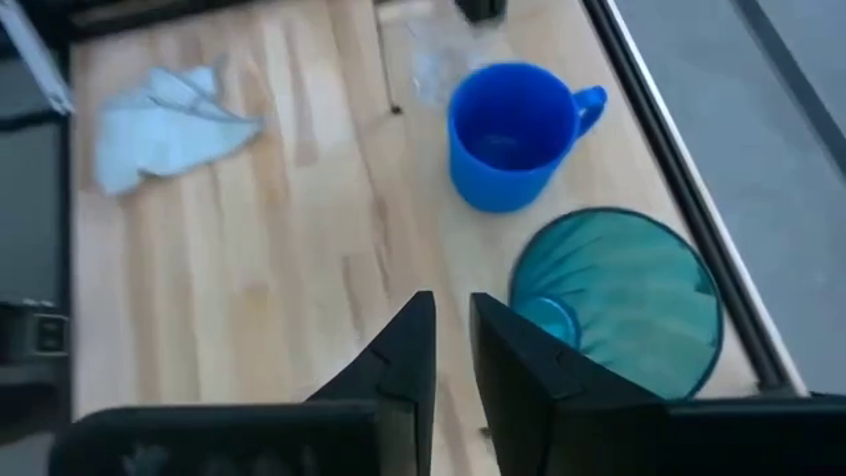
fingertips to the bright blue mug @ x=521, y=119: right: 7 centimetres; up: 2 centimetres; forward: 25 centimetres
